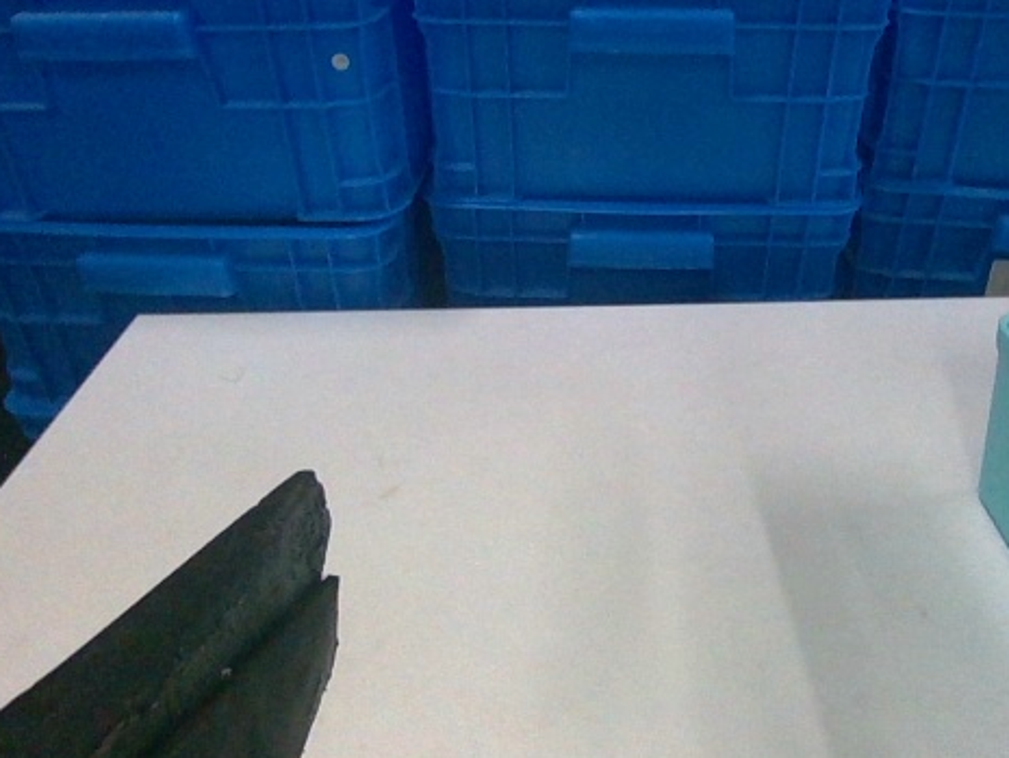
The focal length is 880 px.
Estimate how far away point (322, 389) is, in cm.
52.1
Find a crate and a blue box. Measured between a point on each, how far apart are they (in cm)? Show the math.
Crate: at (671, 83), depth ~ 57.8 cm
Blue box: at (584, 253), depth ~ 62.8 cm
Offset in the image plane ~ 12.5 cm
Depth offset = 62.8 - 57.8 = 5.0 cm
Straight-line distance = sqrt(offset in the image plane**2 + depth offset**2) = sqrt(12.5**2 + 5.0**2) = 13.5 cm
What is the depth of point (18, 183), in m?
0.571
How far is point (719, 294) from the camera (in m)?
0.660
